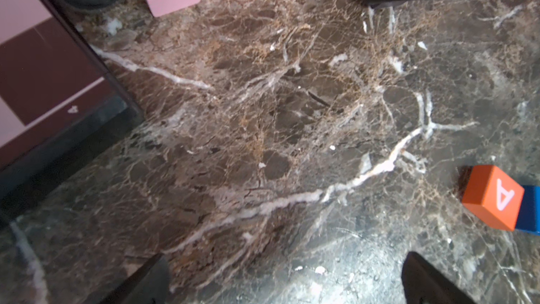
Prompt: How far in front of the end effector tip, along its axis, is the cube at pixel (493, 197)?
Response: about 57 mm

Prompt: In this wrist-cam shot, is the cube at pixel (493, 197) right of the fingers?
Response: yes

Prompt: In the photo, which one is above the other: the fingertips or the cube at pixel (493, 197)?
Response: the cube at pixel (493, 197)

